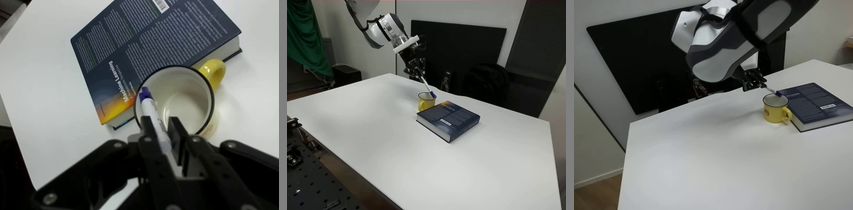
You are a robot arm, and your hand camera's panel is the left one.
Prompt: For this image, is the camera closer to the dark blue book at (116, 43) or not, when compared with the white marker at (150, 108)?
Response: Nope

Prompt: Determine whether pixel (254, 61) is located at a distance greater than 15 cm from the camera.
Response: Yep

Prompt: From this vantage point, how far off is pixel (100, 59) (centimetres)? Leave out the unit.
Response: 37.8

